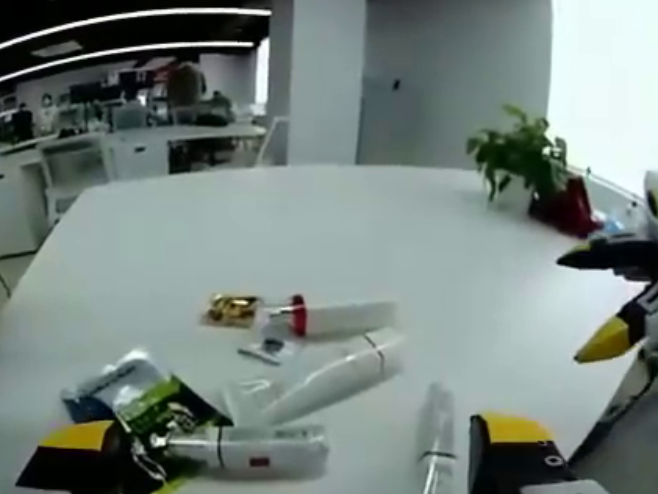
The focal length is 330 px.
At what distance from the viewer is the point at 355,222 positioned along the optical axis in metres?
0.734

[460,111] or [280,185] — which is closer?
[280,185]

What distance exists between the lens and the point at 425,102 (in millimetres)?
3018

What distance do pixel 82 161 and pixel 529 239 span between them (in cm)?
214.1

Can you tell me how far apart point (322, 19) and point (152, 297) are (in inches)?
117.56

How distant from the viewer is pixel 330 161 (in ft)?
10.422

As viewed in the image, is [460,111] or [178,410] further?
[460,111]

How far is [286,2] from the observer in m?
2.416

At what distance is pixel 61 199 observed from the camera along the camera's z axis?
4.895 feet

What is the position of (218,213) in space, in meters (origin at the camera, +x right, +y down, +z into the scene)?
(-0.250, -0.079, 0.723)

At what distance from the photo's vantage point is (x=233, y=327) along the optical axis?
377mm

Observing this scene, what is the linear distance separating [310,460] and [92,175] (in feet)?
6.505

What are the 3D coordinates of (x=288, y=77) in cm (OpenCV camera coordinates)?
(-32.6, -151.6, 266.9)

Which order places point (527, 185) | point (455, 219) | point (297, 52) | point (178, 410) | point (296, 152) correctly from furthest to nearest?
point (296, 152) > point (297, 52) > point (527, 185) > point (455, 219) > point (178, 410)

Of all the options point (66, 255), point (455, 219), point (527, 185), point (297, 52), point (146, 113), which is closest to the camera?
point (66, 255)

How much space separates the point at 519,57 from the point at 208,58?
4.543 metres

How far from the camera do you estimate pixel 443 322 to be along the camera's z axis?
425 millimetres

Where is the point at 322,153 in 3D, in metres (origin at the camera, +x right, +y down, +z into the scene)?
(-0.049, -0.892, 3.100)

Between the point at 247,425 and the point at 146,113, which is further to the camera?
the point at 146,113

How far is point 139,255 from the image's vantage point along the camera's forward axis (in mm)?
514

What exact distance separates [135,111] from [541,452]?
450.6 centimetres

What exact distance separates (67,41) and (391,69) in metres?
4.847

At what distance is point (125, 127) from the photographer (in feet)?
11.032
